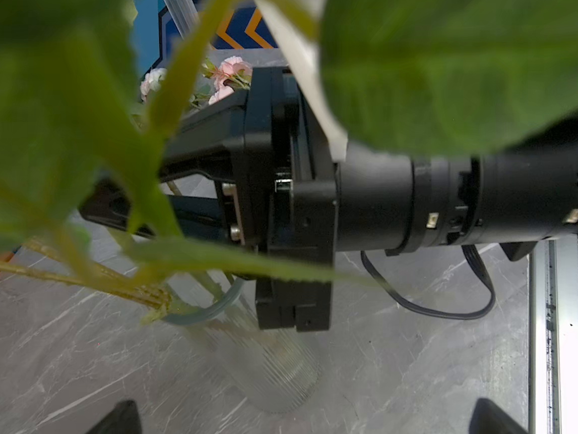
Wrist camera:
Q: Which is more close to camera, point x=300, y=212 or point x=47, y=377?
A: point x=300, y=212
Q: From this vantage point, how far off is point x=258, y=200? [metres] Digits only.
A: 0.123
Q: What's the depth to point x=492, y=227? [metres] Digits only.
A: 0.130
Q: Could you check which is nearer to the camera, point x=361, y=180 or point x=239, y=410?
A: point x=361, y=180
